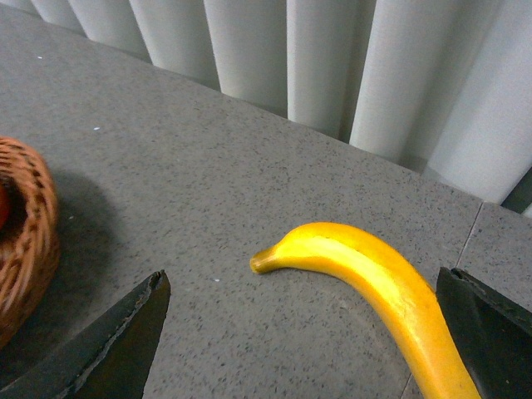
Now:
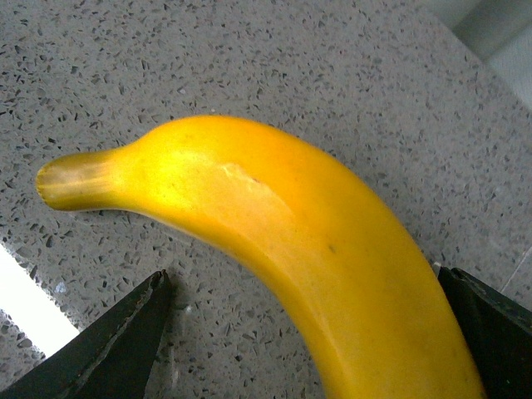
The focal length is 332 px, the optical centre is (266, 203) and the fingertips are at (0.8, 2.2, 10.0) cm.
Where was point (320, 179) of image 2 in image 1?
[350, 233]
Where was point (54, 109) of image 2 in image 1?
[241, 241]
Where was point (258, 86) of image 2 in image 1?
[314, 211]
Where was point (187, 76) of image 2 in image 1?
[285, 215]
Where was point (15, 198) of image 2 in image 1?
[238, 275]
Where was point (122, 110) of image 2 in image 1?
[265, 235]
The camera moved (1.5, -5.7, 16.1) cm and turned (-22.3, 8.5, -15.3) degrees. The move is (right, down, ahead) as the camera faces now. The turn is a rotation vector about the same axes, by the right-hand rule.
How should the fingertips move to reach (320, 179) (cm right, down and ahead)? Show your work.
Same point in image 1: (350, 233)
Lens distortion: small
Corrected for the turn = (350, 233) rotated by (22.3, -8.5, 15.3) degrees = (307, 118)
Shift in y = 118 - 179 = -61 px
Pixels from centre = 118 - 203 = -85 px
Depth = (focal length * move down - pixels from centre * move ahead) / shift = (332 * (-5.7) - (-85) * 16.1) / (-61) = (-1892.4 - (-1368.5)) / (-61) = -523.9 / (-61) = 8.6 cm
Right of the camera = (x - centre x) * depth / focal length = (320 - 266) * 8.6 / 332 = 1.4 cm
Down from the camera = (y - centre y) * depth / focal length = (179 - 203) * 8.6 / 332 = -0.6 cm
From the fingertips = (right, down, depth) - fingertips = (1.4, -0.6, 8.6) - (0.8, 2.2, 10.0) = (0.6, -2.8, -1.4) cm
Between the fingers? no
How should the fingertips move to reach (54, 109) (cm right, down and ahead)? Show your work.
Same point in image 1: (241, 241)
Lens distortion: small
Corrected for the turn = (241, 241) rotated by (22.3, -8.5, 15.3) degrees = (197, 94)
Shift in x = 197 - 54 = 143 px
Pixels from centre = 197 - 266 = -69 px
Depth = (focal length * move right - pixels from centre * move ahead) / shift = (332 * 1.5 - (-69) * 16.1) / 143 = (498 - (-1110.9)) / 143 = 1608.9 / 143 = 11.3 cm
Right of the camera = (x - centre x) * depth / focal length = (54 - 266) * 11.3 / 332 = -7.2 cm
Down from the camera = (y - centre y) * depth / focal length = (109 - 203) * 11.3 / 332 = -3.2 cm
From the fingertips = (right, down, depth) - fingertips = (-7.2, -3.2, 11.3) - (0.8, 2.2, 10.0) = (-8.0, -5.4, 1.3) cm
Between the fingers? no
